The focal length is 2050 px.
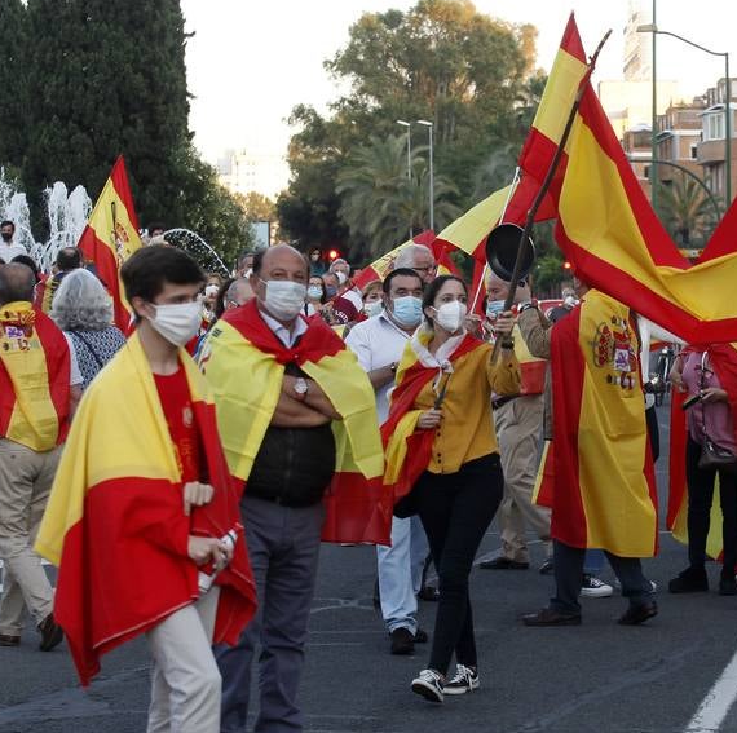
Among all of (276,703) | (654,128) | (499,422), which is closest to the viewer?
(276,703)

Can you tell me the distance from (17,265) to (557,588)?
323cm

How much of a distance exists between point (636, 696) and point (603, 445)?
2474 millimetres

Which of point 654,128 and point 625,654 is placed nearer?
point 625,654

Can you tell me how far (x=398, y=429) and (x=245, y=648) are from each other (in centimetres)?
196

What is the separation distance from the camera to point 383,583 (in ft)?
32.7

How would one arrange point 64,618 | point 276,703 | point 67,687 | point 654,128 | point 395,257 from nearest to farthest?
point 64,618, point 276,703, point 67,687, point 395,257, point 654,128

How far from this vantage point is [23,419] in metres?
10.0

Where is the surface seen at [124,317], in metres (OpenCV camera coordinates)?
(-2.04, -0.41, 17.30)

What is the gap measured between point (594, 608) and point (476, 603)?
669 mm

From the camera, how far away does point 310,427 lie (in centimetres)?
720

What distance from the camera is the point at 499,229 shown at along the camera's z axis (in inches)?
379

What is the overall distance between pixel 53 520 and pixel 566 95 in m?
5.25

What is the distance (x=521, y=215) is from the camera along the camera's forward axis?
10685 millimetres

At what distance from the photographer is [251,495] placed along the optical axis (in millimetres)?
7193

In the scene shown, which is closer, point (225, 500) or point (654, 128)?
point (225, 500)

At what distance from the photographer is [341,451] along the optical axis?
7.48m

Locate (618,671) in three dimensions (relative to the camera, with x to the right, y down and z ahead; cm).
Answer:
(113, 138, 928)

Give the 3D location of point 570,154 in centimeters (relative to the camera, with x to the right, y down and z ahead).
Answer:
(105, -111, 1067)

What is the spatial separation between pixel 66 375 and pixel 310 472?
3.30 metres

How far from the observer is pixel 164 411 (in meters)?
5.95

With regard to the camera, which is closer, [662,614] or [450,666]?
[450,666]

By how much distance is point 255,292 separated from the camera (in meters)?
7.43
